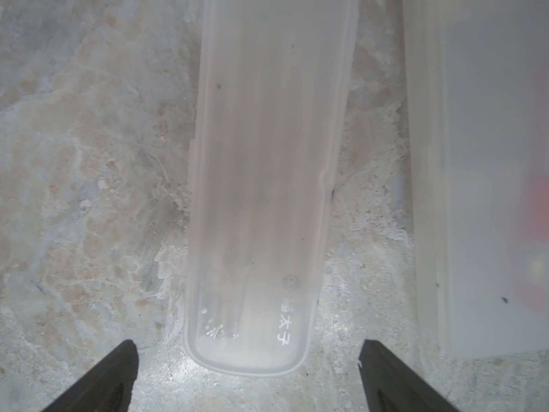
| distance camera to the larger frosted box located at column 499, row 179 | 13.9 cm |
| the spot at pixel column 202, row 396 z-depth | 14.6 cm |
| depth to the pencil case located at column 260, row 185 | 14.1 cm |
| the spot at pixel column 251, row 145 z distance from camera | 13.9 cm |
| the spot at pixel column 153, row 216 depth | 13.5 cm |
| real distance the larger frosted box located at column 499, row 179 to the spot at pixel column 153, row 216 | 19.5 cm |
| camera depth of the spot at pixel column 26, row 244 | 12.7 cm |
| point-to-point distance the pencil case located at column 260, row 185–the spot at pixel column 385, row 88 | 9.0 cm |
